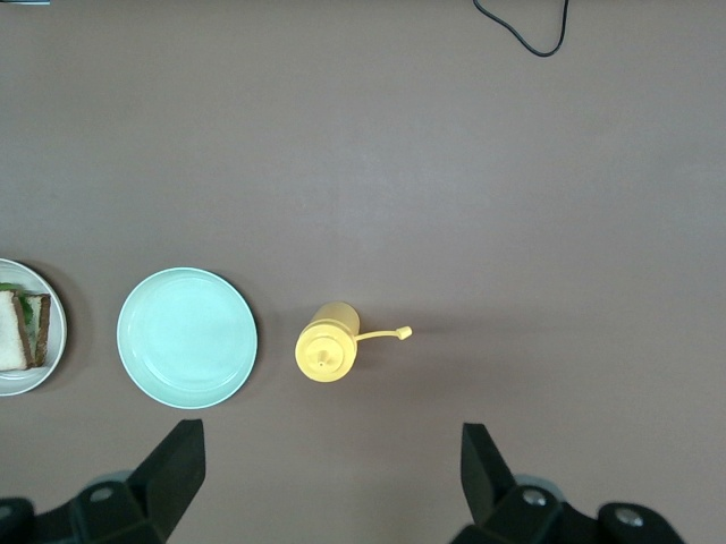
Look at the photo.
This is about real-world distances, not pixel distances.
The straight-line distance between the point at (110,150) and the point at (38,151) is 0.107 metres.
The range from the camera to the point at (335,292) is 0.609 metres.
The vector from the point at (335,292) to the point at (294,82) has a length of 0.291 metres.
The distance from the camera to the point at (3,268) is 0.621 metres.
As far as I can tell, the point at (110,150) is 0.612 metres from the camera.
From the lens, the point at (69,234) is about 0.625 metres away.
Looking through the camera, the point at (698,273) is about 0.580 metres away.
